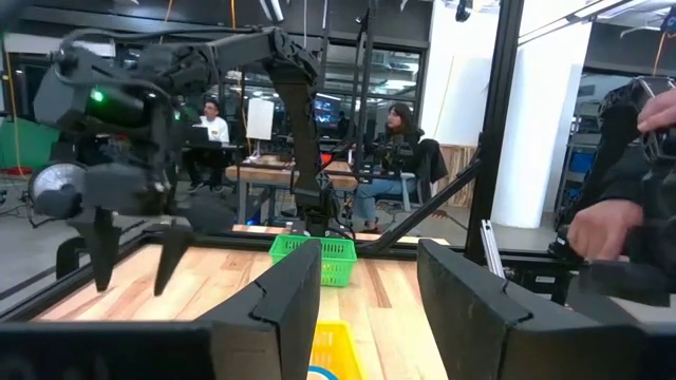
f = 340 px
Vertically, in the gripper's view, how far is the yellow basket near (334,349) from the jaws' center line, in centimetres? 24.6 cm down
depth from camera for the yellow basket
Report lengths in centimetres. 38.9 cm
By how much, and which way, is the yellow basket off to the side of the gripper, in centimetres? 1.8 cm to the left
